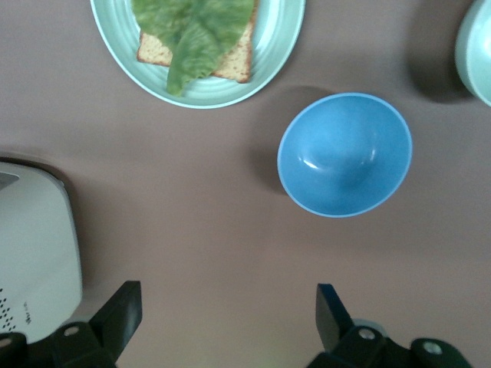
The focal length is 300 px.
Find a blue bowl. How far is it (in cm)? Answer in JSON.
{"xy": [345, 152], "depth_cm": 34.6}
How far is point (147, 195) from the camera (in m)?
0.394
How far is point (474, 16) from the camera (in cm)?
25.0
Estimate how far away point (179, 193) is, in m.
0.391
